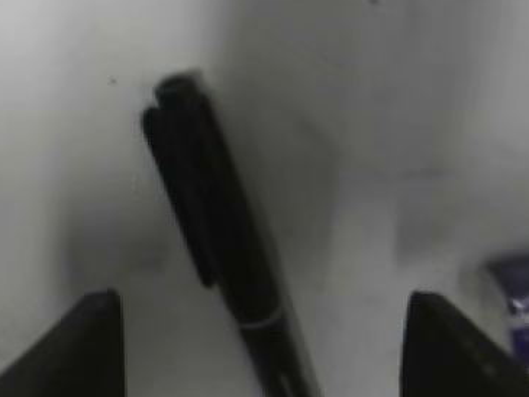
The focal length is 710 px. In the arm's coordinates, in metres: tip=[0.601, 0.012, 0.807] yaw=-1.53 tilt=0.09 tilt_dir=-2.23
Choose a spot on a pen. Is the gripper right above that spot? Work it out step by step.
Pen: at (183, 135)
Where the gripper would land: (251, 270)
Error right in the picture ≈ -0.013 m
Error up in the picture ≈ 0.030 m
Picture right, in the arm's axes = (cos(yaw), sin(yaw)) = (cos(-1.53), sin(-1.53)) = (0.041, -0.999)
Picture up, in the arm's axes = (-sin(yaw), cos(yaw)) = (0.999, 0.041)
Move = error right × picture right + error up × picture up = -0.013 × (0.041, -0.999) + 0.030 × (0.999, 0.041) = (0.029, 0.014) m
Goal = tip + move = (0.601, 0.012) + (0.029, 0.014) = (0.630, 0.026) m
Length of the move = √(0.029² + 0.014²) = 0.032 m
Lined up (within 0.02 m)? 0.032 ≥ 0.02, so no
